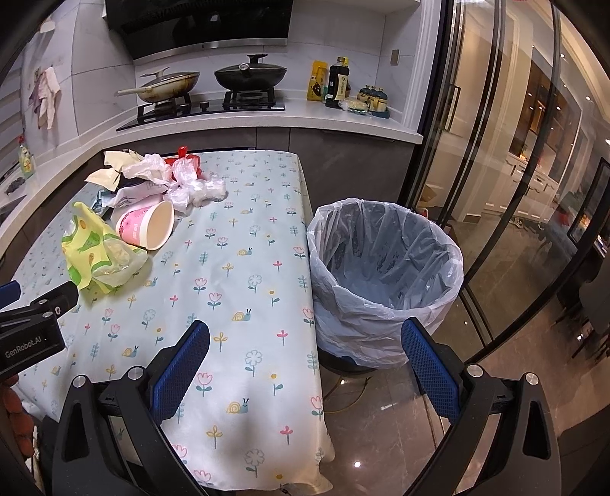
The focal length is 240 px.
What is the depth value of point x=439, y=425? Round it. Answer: 71 centimeters
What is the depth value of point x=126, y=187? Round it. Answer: 29 centimeters
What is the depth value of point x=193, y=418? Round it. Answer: 16 centimeters
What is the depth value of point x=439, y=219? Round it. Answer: 82 centimeters
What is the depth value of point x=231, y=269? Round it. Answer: 29 centimeters
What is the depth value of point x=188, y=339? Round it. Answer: 9 centimeters
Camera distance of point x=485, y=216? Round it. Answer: 58 centimeters
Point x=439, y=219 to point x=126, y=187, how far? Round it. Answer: 98 centimeters
